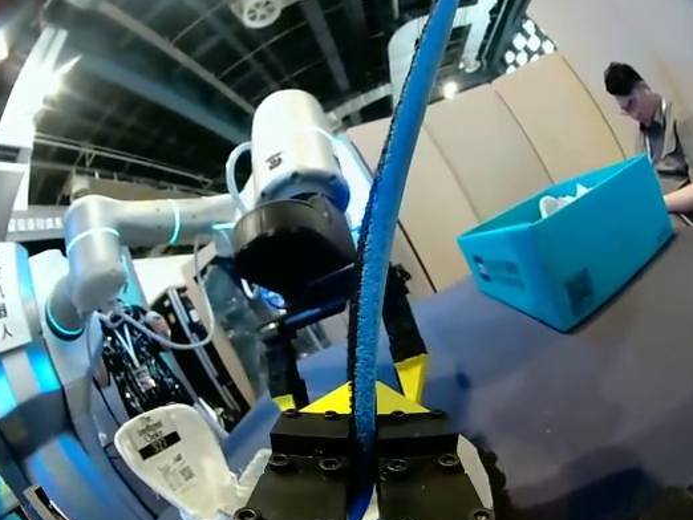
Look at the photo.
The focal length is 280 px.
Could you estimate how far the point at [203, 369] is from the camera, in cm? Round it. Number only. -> 240
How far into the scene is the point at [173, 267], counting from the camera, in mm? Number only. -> 3048
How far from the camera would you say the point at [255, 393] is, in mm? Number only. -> 2467
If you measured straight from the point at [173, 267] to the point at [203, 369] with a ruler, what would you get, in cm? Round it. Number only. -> 141
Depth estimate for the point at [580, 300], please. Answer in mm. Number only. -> 244
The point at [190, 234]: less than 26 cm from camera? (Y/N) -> N
